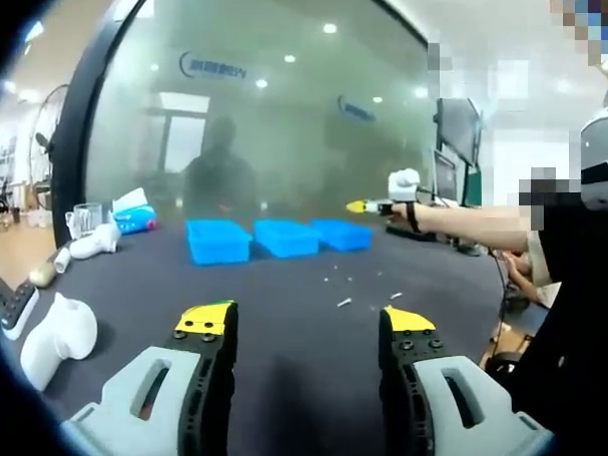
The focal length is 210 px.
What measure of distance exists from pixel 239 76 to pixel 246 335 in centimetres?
73.1

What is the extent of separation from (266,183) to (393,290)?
54.1cm

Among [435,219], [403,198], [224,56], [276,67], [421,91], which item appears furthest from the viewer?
[421,91]

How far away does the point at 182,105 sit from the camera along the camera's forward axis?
1.632 feet

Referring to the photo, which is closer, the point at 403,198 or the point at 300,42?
the point at 403,198

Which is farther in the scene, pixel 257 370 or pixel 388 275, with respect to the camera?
pixel 388 275

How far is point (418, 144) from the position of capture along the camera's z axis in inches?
44.71

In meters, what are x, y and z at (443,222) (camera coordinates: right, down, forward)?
(0.301, -0.008, 0.389)

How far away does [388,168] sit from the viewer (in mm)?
1023

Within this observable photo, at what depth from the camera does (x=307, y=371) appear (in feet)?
0.541

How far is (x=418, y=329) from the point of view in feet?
0.252

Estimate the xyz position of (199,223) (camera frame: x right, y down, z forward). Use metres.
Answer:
(-0.256, -0.008, 0.477)

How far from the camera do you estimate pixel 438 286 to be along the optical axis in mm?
361

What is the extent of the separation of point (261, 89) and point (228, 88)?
0.119m

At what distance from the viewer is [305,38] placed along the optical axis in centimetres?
61.2

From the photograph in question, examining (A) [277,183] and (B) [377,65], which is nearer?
(A) [277,183]

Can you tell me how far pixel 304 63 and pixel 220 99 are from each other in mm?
368

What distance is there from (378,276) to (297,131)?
57.8 cm

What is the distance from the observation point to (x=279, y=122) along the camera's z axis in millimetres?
680

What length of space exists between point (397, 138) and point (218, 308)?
1192mm

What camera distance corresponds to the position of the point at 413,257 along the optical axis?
0.546 metres

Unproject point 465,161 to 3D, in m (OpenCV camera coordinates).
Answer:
(0.896, -0.359, 0.888)

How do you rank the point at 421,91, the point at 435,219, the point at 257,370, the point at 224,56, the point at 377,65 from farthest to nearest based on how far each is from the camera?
the point at 421,91 > the point at 377,65 > the point at 224,56 > the point at 435,219 > the point at 257,370
